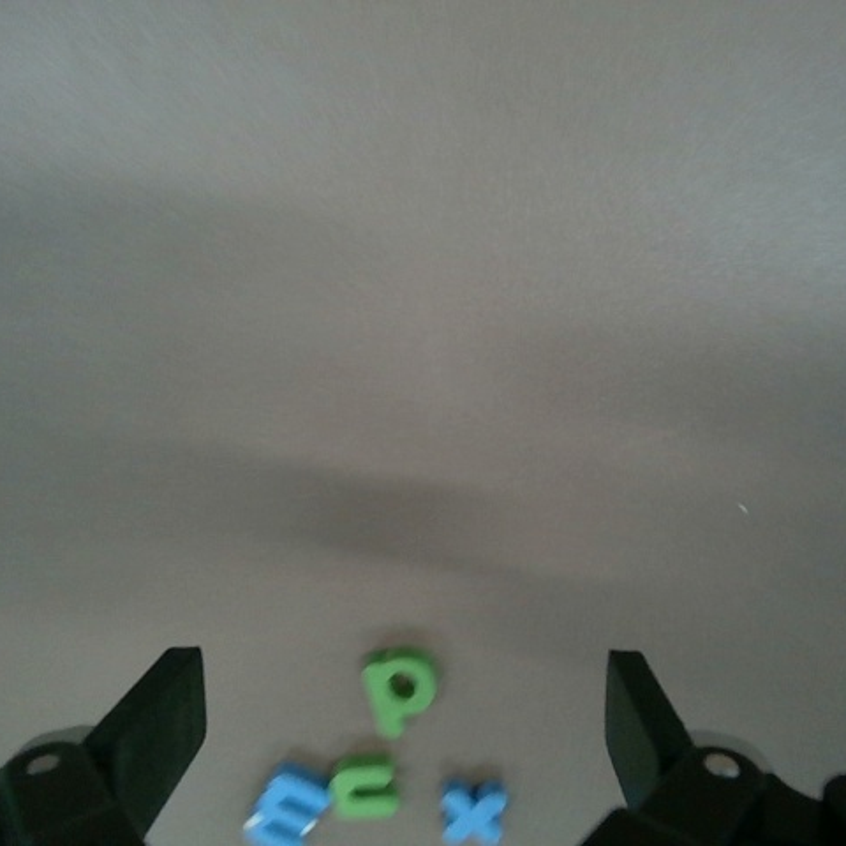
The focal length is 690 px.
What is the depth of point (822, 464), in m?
0.225
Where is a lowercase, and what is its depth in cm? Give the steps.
Location: (381, 758)
Edge pixels: (328, 790), (396, 784)
Apparent span = sqrt((396 - 328)^2 + (790 - 784)^2) = 68 px
Physical span ≈ 2.7 cm
Depth = focal length * physical span / apparent span = 690 * 2.7 / 68 = 27.4 cm
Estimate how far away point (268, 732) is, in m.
0.262
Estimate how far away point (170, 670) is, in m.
0.137
